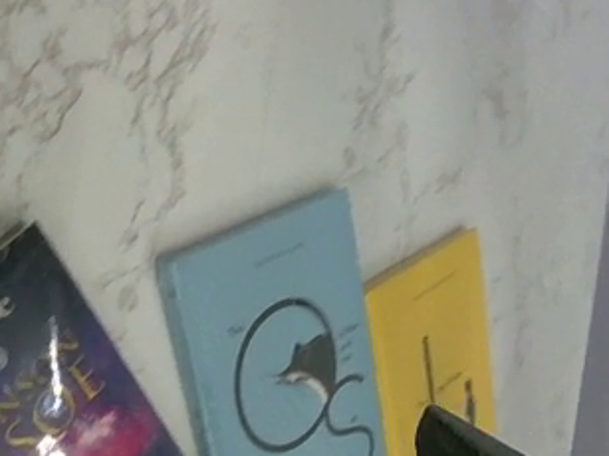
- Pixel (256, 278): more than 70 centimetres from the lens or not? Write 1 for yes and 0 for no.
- 0
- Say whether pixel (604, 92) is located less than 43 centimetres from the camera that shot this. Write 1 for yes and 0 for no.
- 0
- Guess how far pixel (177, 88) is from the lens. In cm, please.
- 40.0 centimetres
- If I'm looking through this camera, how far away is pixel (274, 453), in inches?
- 17.4 inches
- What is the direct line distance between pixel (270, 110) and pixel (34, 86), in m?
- 0.153 metres
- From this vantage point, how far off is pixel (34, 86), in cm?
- 33.7 centimetres
